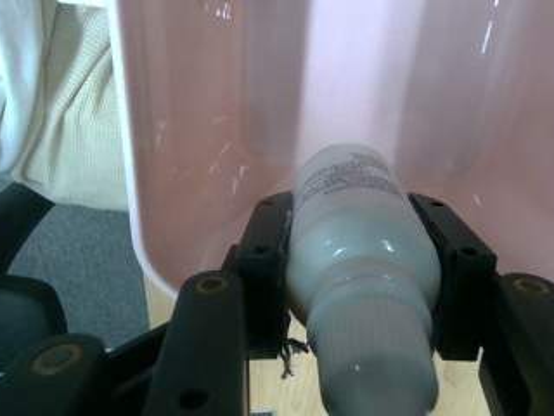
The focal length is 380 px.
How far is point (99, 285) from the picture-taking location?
3.738 feet

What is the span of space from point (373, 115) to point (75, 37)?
197mm

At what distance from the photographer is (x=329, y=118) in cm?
21.6

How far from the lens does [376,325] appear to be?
0.198ft

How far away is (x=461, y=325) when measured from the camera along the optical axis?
0.07 m

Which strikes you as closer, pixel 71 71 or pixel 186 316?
pixel 186 316

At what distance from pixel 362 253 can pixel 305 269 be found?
0.01 m

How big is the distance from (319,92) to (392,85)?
4.0 cm

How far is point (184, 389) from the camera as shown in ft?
0.16

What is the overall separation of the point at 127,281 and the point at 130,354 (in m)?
1.14

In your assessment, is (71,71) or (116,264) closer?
(71,71)

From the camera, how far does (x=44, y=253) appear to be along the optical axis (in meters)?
1.11

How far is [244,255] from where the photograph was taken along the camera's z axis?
0.08 m

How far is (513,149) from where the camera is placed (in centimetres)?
19.4

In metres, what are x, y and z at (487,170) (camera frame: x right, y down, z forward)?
(0.123, -0.022, 0.210)

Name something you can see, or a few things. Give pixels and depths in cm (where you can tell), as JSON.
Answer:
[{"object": "box", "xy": [205, 130]}, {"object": "small white bottle", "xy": [360, 252], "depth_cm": 7.3}, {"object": "ribbed cap", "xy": [373, 364], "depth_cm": 5.6}]

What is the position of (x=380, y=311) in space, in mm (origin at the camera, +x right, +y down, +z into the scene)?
(18, 17, 62)

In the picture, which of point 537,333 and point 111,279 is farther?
point 111,279
